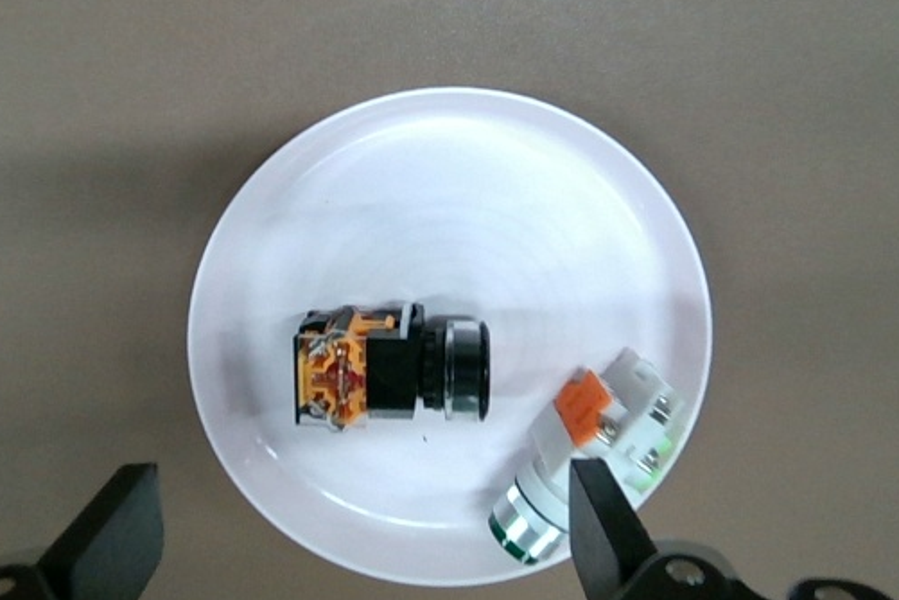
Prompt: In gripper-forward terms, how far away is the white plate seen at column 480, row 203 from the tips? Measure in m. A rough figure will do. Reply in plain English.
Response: 0.09 metres.

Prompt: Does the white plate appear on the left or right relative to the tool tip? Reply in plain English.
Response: Going by the photo, right.

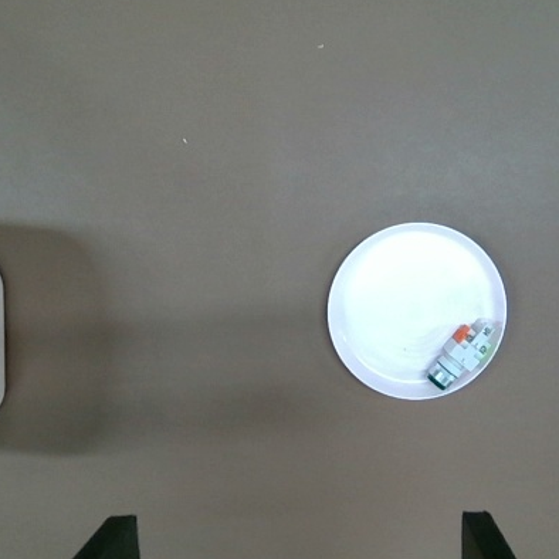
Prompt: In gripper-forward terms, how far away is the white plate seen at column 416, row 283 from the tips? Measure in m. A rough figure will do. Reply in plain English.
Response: 0.42 metres.

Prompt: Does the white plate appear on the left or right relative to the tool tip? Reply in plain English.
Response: Going by the photo, right.

